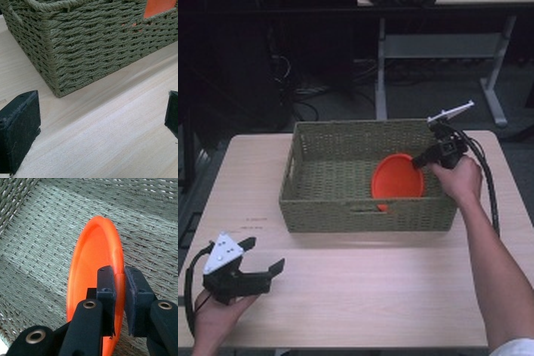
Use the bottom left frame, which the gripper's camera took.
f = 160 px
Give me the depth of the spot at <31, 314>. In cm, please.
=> 25.3cm
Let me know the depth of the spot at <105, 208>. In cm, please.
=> 25.5cm
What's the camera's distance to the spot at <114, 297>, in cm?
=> 7.5cm
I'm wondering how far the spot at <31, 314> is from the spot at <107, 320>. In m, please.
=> 0.206m
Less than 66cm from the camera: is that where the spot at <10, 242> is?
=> Yes
